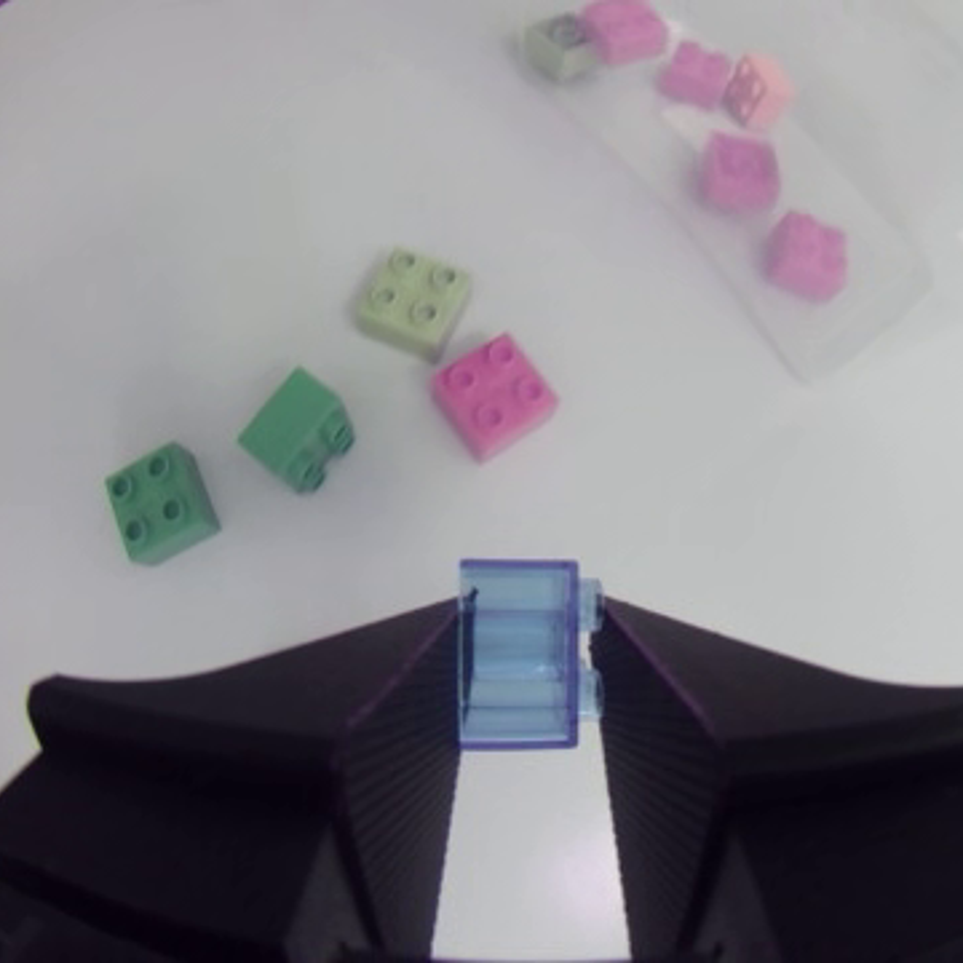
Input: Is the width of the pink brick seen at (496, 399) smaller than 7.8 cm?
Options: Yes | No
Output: Yes
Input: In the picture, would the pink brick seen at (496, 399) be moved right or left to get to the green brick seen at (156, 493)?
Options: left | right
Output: left
